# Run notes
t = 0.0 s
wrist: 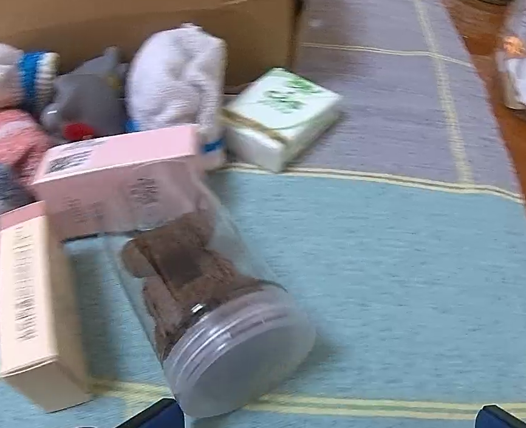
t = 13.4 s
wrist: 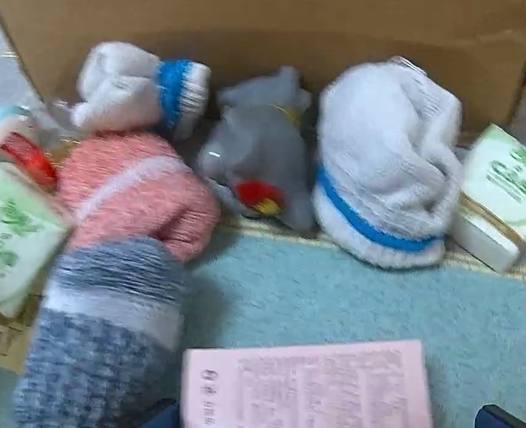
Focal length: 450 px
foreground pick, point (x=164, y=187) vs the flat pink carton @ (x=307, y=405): The flat pink carton @ (x=307, y=405)
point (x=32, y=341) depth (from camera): 0.13 meters
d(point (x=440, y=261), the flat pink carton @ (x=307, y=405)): 0.10 meters
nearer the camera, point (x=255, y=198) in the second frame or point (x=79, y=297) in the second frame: Point (x=79, y=297) in the second frame
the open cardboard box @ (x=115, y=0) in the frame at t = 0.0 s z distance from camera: 0.24 meters
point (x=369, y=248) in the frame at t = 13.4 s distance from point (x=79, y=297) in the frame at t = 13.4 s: 0.11 meters
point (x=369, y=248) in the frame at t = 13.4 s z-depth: 0.18 meters
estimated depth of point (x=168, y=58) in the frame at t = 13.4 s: 0.22 meters
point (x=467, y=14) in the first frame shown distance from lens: 0.42 meters
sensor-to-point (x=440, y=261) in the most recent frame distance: 0.18 meters
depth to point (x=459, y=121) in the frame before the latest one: 0.27 meters
